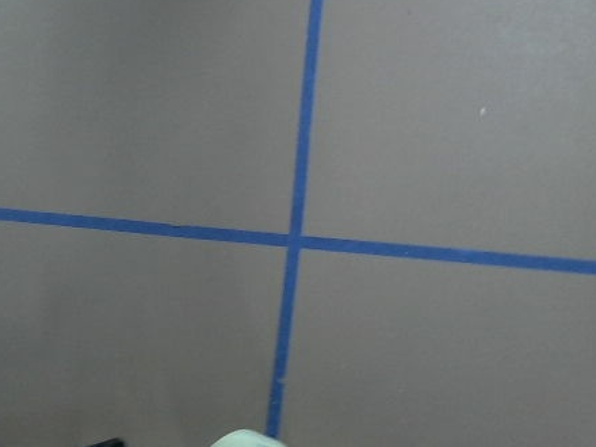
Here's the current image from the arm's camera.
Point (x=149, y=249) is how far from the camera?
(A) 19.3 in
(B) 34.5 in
A
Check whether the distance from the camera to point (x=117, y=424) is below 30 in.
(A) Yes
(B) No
A
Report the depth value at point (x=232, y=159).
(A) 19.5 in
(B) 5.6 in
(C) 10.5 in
A
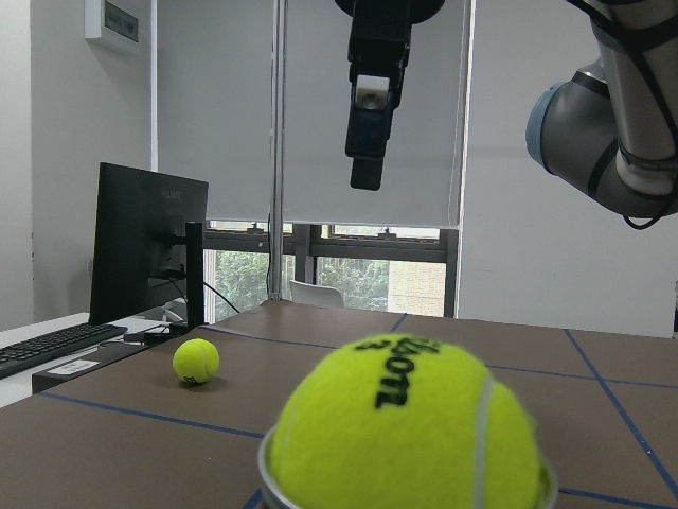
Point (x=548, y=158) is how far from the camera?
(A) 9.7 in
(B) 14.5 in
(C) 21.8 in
C
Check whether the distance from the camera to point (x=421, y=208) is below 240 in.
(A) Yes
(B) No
A
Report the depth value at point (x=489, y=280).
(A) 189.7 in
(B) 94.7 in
B
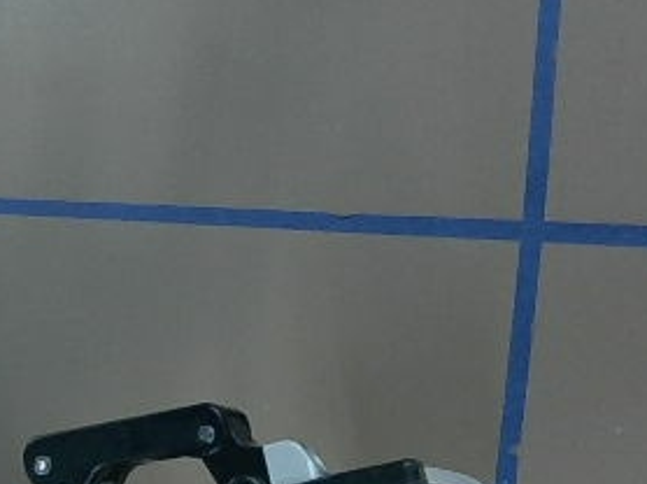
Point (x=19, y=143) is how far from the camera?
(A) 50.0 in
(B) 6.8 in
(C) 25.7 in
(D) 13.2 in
C
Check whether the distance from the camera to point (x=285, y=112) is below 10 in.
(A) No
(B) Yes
A
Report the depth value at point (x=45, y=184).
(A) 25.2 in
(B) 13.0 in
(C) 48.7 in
A
